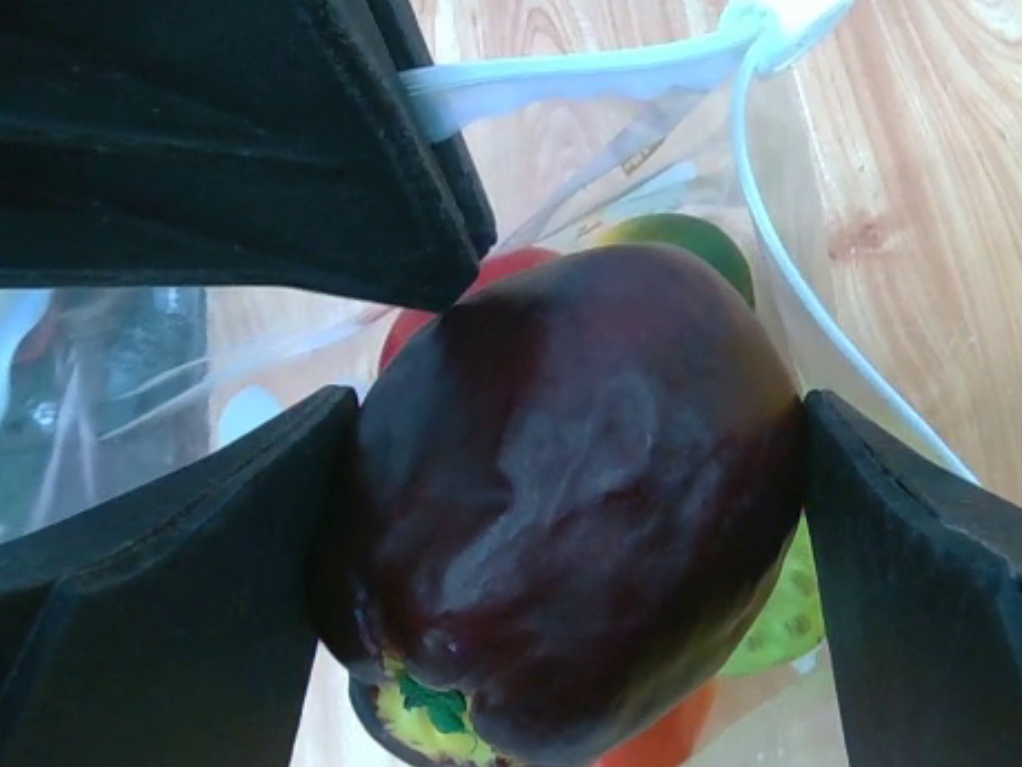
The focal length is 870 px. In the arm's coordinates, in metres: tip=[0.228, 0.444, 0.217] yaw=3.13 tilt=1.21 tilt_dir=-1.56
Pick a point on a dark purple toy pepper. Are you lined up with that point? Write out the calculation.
Dark purple toy pepper: pixel (567, 507)
Where the gripper would land if lowered straight down: (578, 412)
Error right in the picture ≈ 0.002 m
Error up in the picture ≈ -0.020 m
Picture right, in the arm's axes = (cos(yaw), sin(yaw)) = (cos(3.13), sin(3.13)) = (-1.000, 0.012)
Picture up, in the arm's axes = (-sin(yaw), cos(yaw)) = (-0.012, -1.000)
Move = error right * picture right + error up * picture up = 0.002 * (-1.000, 0.012) + (-0.020) * (-0.012, -1.000) = (-0.002, 0.020) m
Goal = tip + move = (0.228, 0.444) + (-0.002, 0.020) = (0.226, 0.464) m
Length of the move = sqrt((-0.002)^2 + 0.020^2) = 0.02010 m
Lined up (within 0.02 m)? 0.02010 >= 0.02, so no
